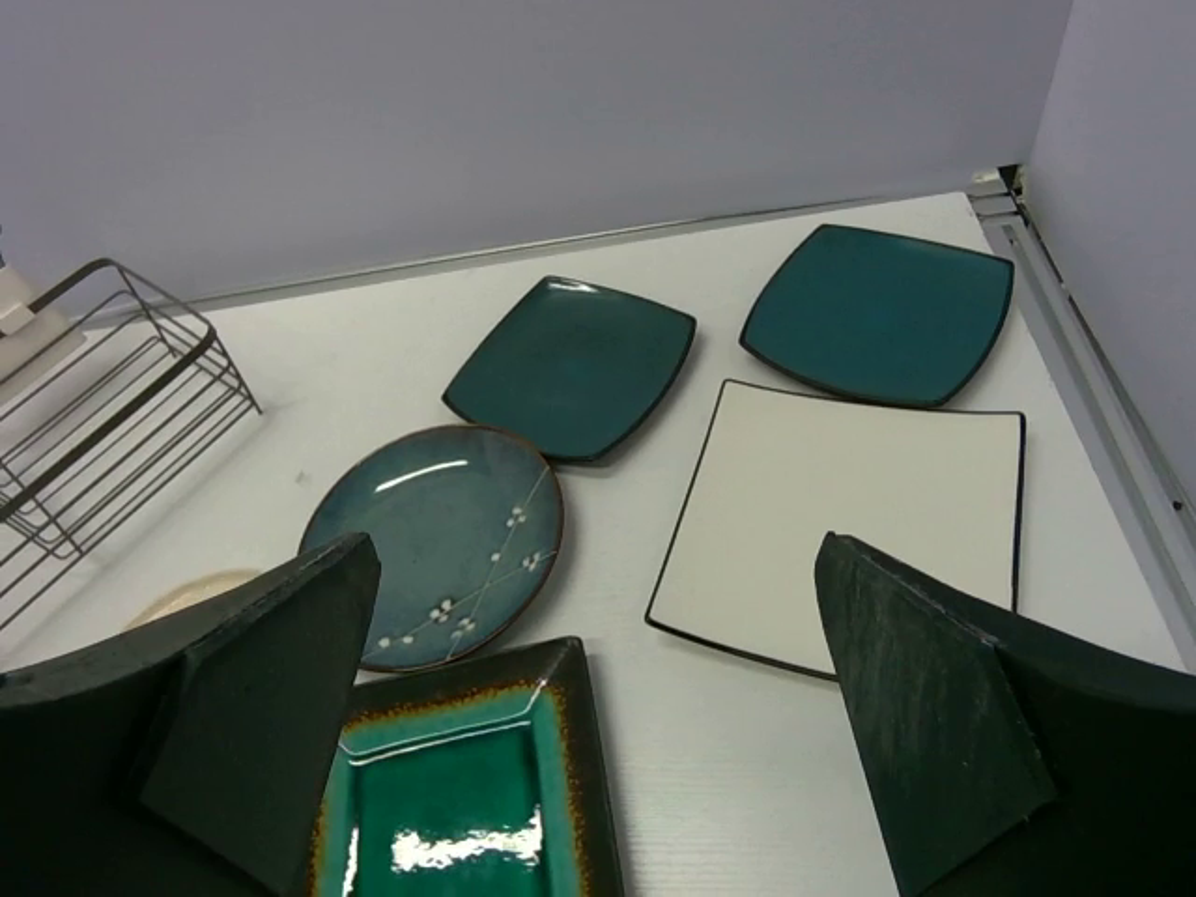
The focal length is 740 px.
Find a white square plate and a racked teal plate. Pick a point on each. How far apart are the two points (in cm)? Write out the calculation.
White square plate: pixel (795, 468), depth: about 54.0 cm
Racked teal plate: pixel (886, 318), depth: about 58.1 cm
Offset across the image: about 14.4 cm
Depth offset = 58.1 - 54.0 = 4.1 cm
Straight-line distance = sqrt(offset across the image^2 + depth offset^2) = sqrt(14.4^2 + 4.1^2) = 15.0 cm
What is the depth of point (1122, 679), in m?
0.07
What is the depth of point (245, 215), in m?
0.78
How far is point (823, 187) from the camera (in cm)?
73.3
